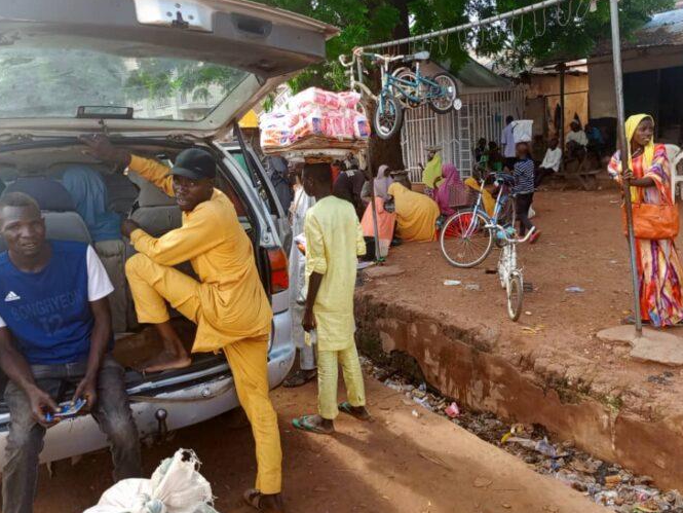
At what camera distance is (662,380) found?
11.0 ft

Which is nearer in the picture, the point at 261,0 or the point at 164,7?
the point at 164,7

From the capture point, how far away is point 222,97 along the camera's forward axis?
3.40 m

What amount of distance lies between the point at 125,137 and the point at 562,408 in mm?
3062

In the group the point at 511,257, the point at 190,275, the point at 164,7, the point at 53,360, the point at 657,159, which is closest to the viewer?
the point at 164,7

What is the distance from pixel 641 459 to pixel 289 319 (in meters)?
2.08

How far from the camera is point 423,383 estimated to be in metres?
4.86

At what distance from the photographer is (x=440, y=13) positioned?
9.51 m

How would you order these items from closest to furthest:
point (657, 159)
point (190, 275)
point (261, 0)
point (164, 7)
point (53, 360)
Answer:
point (164, 7) < point (53, 360) < point (190, 275) < point (657, 159) < point (261, 0)

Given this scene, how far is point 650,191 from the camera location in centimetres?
423

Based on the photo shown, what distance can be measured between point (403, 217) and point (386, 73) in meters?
2.14

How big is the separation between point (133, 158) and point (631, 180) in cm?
334

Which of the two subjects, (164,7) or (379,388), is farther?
(379,388)

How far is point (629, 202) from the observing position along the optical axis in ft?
13.4

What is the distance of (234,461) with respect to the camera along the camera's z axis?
3320mm

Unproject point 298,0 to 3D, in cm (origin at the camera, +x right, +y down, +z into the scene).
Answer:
(-64, -377, 844)

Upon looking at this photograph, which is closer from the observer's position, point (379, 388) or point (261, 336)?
point (261, 336)

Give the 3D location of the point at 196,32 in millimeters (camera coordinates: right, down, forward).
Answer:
(-582, -901, 2310)

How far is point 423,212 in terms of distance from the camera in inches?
338

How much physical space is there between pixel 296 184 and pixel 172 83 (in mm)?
2895

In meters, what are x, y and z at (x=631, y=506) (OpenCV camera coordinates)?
(1.52, 1.30, 3.05)

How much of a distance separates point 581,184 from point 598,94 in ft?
10.6

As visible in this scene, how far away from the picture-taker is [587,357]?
12.5 ft
